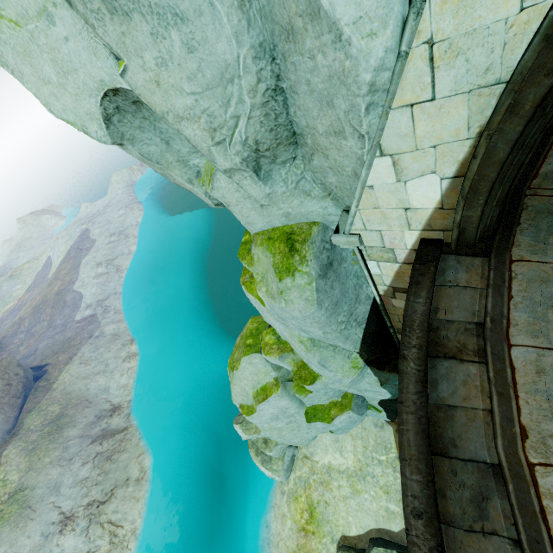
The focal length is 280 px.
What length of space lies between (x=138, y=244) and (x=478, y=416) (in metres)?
48.4

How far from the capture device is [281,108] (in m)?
3.20

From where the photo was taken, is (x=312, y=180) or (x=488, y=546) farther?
(x=312, y=180)

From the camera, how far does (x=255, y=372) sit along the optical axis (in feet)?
38.1

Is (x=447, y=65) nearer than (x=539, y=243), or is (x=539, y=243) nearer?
(x=447, y=65)

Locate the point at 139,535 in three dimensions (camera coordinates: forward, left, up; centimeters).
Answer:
(1900, 941, -1778)

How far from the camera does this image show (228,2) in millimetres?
2279

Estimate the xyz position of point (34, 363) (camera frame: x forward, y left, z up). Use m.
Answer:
(29.77, 26.00, -9.35)

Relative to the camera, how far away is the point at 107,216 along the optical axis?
170ft

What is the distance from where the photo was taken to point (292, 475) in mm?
15867

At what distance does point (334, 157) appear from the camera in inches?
132

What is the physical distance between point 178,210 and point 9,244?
5411cm

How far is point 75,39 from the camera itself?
10.00 feet

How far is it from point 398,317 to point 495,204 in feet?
12.1

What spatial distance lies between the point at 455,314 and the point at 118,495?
87.6 ft

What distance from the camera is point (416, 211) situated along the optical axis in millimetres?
3311

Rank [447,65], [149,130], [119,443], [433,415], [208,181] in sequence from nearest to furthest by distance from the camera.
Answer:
1. [447,65]
2. [433,415]
3. [149,130]
4. [208,181]
5. [119,443]

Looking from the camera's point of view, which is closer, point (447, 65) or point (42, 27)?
point (447, 65)

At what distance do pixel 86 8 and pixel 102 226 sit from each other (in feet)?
183

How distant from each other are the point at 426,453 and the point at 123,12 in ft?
15.6

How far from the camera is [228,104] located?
10.1ft

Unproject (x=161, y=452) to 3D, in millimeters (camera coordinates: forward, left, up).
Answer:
(22094, 9217, -14050)

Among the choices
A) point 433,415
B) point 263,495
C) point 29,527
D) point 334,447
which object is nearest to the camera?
point 433,415
